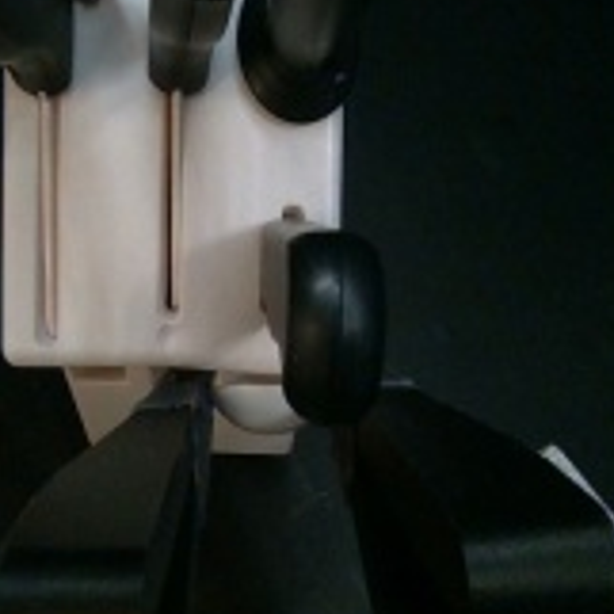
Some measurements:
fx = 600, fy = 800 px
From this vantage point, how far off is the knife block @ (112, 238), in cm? 11.3 cm.
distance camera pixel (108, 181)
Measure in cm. 11.3 cm.
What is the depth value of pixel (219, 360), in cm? 11.7 cm.
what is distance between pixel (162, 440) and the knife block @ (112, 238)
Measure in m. 0.034 m.
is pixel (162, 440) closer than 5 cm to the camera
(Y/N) N.
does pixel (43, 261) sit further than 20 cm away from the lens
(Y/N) N.
